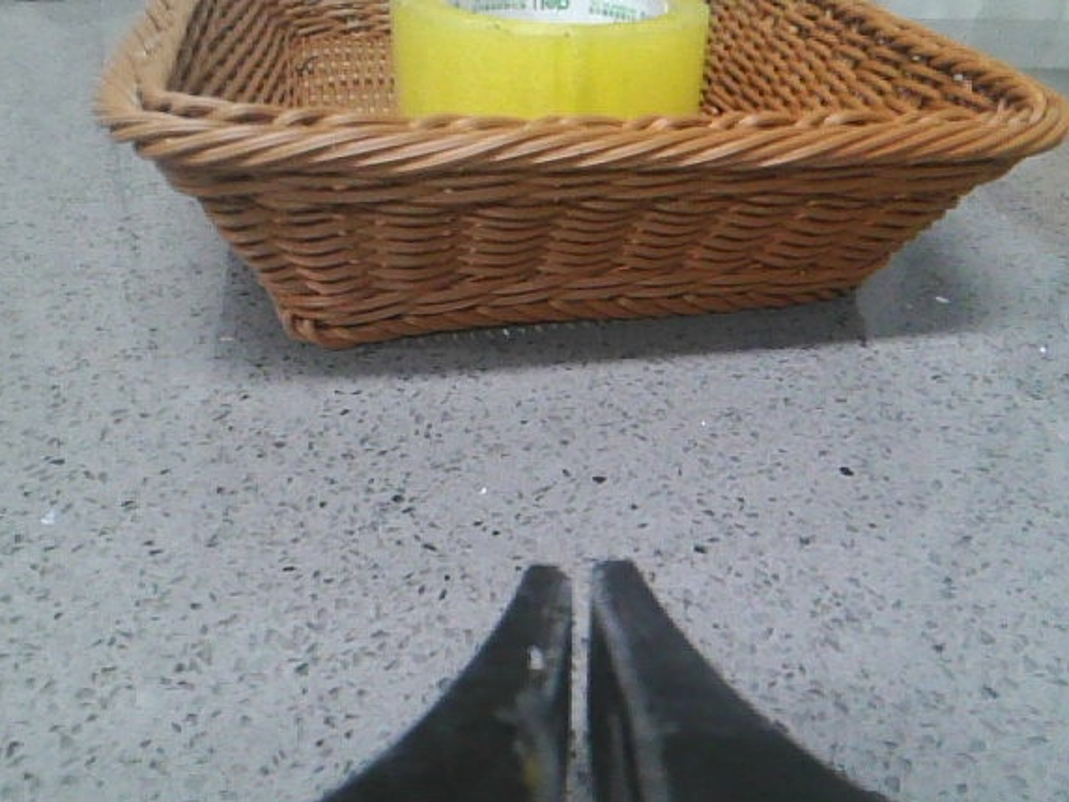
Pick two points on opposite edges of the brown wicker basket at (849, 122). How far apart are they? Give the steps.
Real size ≈ 20.1 cm
Edge pixels: (165, 173), (1002, 173)
Size in the image = 1002 - 165 = 837 px
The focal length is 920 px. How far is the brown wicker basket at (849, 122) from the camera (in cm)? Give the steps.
Distance = focal length × real size / size in the image = 920 × 20.1 / 837 = 22.1 cm
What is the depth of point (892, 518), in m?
0.21
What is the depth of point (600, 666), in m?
0.09
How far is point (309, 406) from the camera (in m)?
0.23
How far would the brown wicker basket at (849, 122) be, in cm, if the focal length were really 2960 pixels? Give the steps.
Distance = focal length × real size / size in the image = 2960 × 20.1 / 837 = 71.1 cm
